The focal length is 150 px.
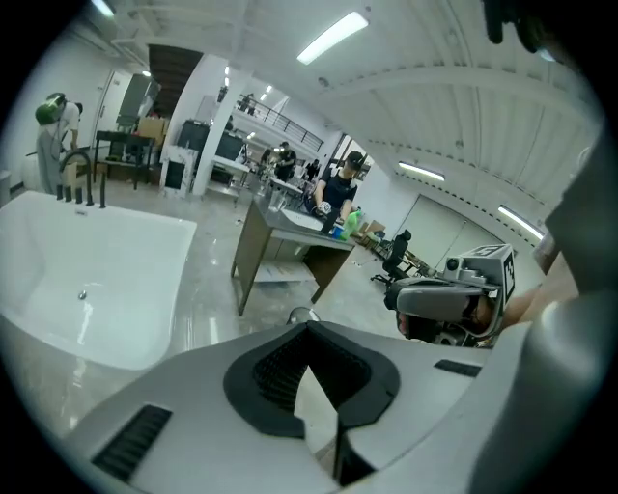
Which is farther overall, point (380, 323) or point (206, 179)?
point (206, 179)

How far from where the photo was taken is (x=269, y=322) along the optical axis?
3.415 feet

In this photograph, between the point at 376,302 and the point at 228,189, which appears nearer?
the point at 376,302

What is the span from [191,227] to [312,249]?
1130 millimetres

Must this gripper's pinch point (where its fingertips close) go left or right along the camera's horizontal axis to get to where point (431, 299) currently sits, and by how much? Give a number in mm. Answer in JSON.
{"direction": "right", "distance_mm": 101}

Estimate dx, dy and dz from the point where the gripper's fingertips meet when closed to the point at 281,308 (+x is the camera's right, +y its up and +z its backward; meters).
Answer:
(-0.251, -0.476, -1.112)

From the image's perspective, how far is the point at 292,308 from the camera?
1276 millimetres

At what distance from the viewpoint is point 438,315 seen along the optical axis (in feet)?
0.322

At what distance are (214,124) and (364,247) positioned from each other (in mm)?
5302

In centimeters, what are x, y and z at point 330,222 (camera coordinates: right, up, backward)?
(13.8, 16.7, -91.9)

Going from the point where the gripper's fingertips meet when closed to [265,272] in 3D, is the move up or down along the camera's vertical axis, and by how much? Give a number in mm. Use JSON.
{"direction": "down", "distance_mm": 150}

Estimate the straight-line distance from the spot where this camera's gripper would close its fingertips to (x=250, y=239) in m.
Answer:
0.886

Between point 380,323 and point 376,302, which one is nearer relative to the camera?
point 380,323

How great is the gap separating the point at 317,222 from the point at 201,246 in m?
1.223

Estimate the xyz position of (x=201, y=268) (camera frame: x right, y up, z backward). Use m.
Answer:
(-0.955, -0.181, -1.119)

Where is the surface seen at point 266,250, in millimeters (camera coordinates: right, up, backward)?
(-382, -18, -1294)

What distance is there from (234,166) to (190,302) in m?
2.362

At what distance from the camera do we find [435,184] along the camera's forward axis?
11.468ft

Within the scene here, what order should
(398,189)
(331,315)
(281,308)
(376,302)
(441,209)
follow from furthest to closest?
(398,189) > (441,209) > (376,302) > (331,315) > (281,308)

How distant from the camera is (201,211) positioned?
189.6cm

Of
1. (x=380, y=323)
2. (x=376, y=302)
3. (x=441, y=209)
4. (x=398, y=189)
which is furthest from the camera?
(x=398, y=189)

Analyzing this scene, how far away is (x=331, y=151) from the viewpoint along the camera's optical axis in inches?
246.10

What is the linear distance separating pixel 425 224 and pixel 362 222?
2332 millimetres

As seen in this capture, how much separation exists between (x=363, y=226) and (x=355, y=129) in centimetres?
349.6

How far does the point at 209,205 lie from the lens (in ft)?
7.070

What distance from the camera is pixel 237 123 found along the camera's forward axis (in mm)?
4682

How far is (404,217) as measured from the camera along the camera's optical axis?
4543 mm
